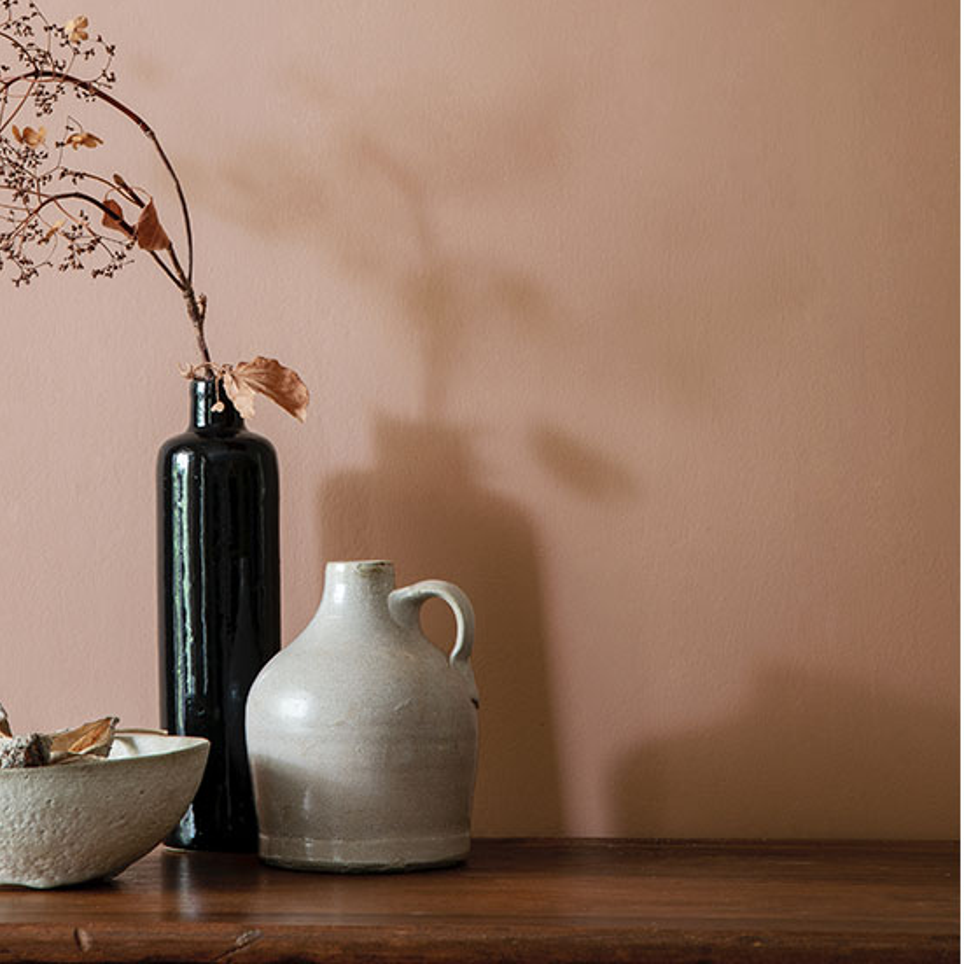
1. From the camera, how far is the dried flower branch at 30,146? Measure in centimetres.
149.8 cm
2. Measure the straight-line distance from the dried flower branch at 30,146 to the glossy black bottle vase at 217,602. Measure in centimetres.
31.6 cm
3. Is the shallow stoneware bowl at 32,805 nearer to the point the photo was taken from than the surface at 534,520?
Yes
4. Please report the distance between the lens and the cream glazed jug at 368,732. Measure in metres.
1.380 m
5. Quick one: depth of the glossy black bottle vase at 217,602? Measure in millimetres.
1464 mm
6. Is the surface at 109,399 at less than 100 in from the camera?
Yes
